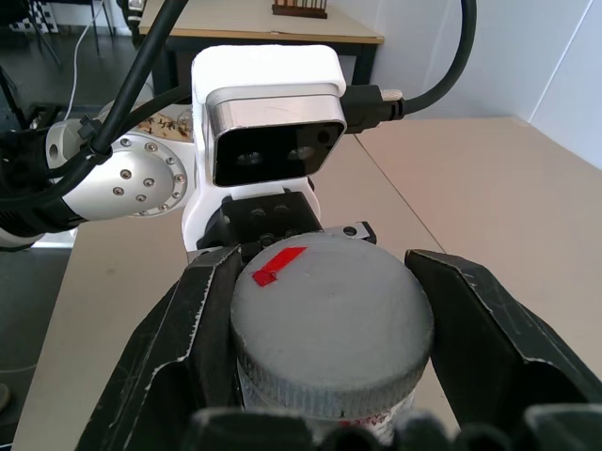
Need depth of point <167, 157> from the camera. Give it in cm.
Point <167, 157> sits about 21.2 centimetres away.
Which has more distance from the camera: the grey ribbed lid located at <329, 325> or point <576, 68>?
My answer is point <576, 68>.
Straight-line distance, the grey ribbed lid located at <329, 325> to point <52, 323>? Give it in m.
Estimated: 0.327 metres.
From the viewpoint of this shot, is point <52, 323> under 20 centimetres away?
no
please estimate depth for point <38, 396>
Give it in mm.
It's about 274 millimetres away.
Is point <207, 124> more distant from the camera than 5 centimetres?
yes
